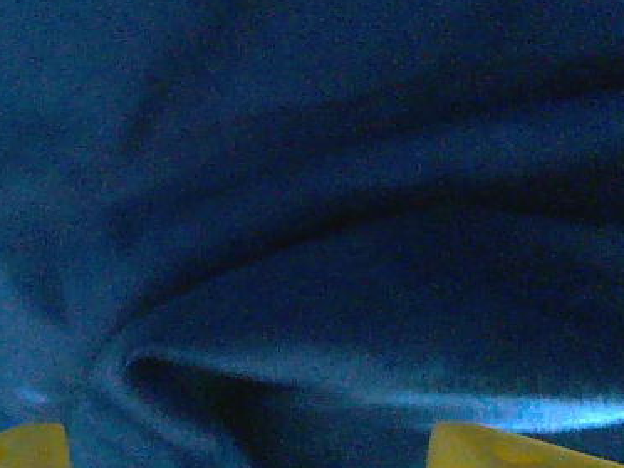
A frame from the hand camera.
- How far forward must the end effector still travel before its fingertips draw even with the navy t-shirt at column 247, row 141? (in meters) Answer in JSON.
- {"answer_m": 0.051}
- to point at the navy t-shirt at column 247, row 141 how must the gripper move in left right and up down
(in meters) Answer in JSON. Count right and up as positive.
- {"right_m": 0.000, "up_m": 0.028}
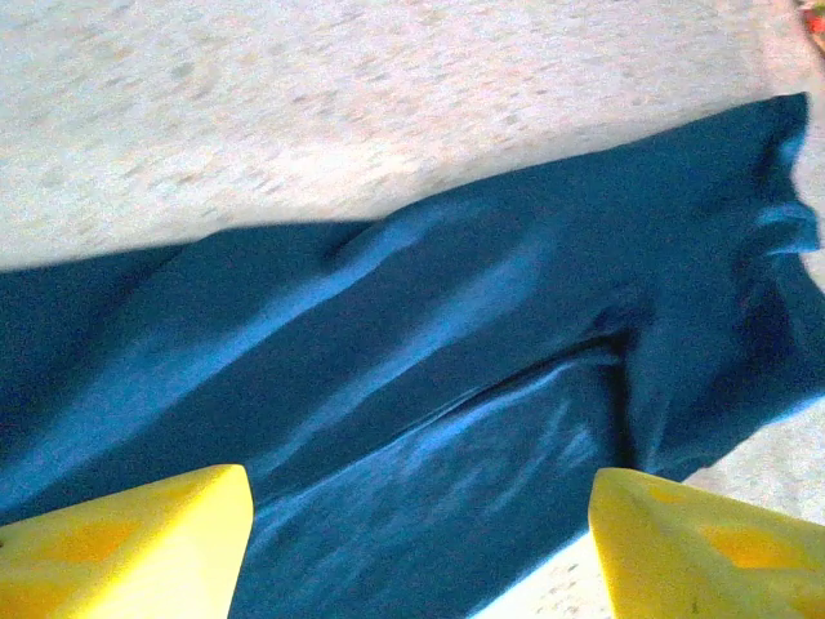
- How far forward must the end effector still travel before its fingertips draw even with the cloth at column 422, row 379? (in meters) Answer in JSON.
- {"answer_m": 0.115}
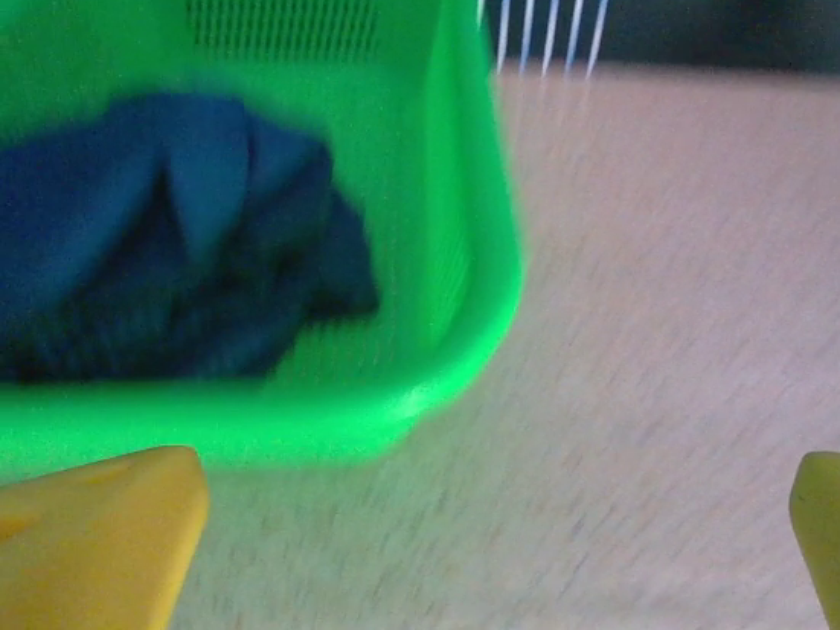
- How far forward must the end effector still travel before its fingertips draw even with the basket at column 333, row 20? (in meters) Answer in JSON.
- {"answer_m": 0.382}
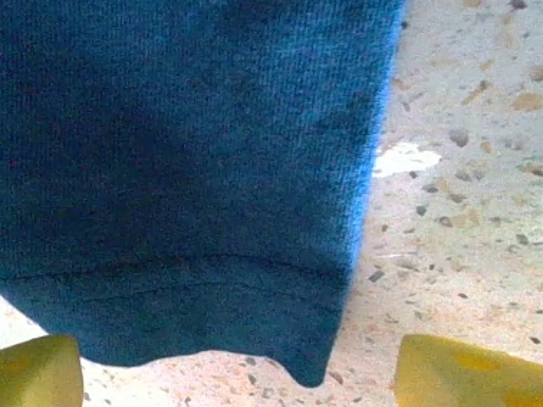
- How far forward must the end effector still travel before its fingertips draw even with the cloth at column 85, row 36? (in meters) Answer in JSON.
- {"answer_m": 0.024}
